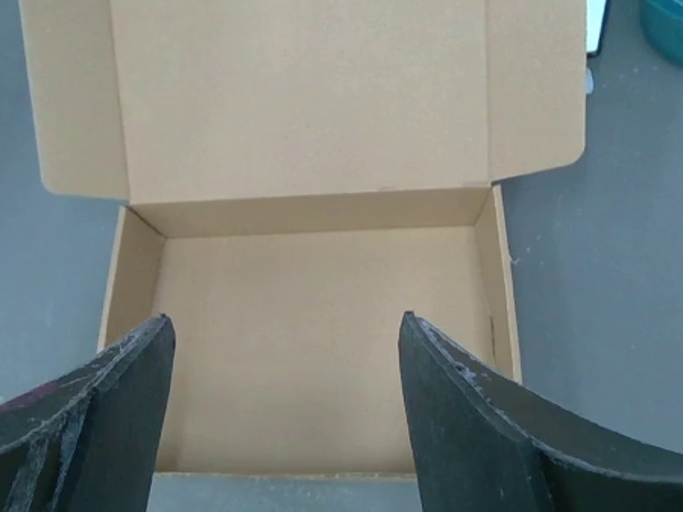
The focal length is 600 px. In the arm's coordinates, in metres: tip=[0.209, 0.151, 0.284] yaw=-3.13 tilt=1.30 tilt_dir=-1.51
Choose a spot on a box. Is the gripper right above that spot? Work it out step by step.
Box: at (302, 69)
Where the gripper would land: (368, 443)
Gap right in the picture ≈ -0.023 m
Gap up in the picture ≈ 0.223 m
Picture right, in the arm's axes = (cos(yaw), sin(yaw)) = (cos(-3.13), sin(-3.13)) = (-1.000, -0.012)
Picture up, in the arm's axes = (-sin(yaw), cos(yaw)) = (0.012, -1.000)
Move = gap right * picture right + gap up * picture up = -0.023 * (-1.000, -0.012) + 0.223 * (0.012, -1.000) = (0.026, -0.223) m
Target = tip + move = (0.209, 0.151) + (0.026, -0.223) = (0.235, -0.072) m
Length of the move = sqrt(0.026^2 + (-0.223)^2) = 0.225 m
Lined up (within 0.02 m)? 0.225 >= 0.02, so no
